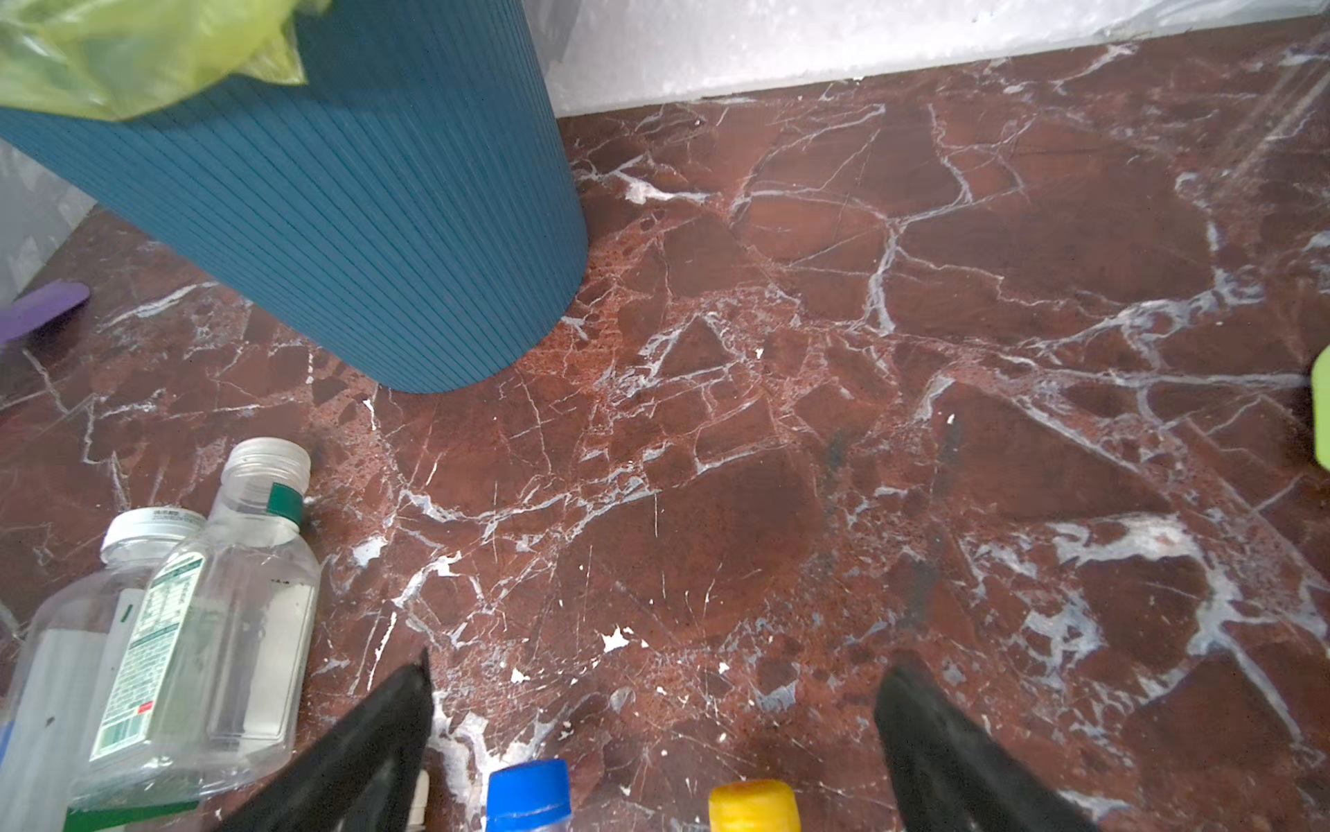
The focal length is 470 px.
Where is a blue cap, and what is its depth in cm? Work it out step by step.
Pixel: (528, 801)
Edge pixels: (487, 800), (569, 792)
Apparent size = sqrt((569 - 487)^2 + (800 - 792)^2) = 82 px
Actual size: about 3.0 cm
Depth = focal length * actual size / apparent size = 470 * 3.0 / 82 = 17.2 cm
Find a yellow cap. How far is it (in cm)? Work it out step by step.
Pixel: (755, 804)
Edge pixels: (709, 806), (796, 806)
Apparent size = 796 - 709 = 87 px
Actual size: about 2.9 cm
Depth = focal length * actual size / apparent size = 470 * 2.9 / 87 = 15.7 cm
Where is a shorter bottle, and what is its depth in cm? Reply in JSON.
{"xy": [99, 616], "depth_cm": 22.3}
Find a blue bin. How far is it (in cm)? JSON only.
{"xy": [371, 197], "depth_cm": 19.5}
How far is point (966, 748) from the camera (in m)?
0.069
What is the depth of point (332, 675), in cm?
24.7
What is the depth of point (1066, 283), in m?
0.254
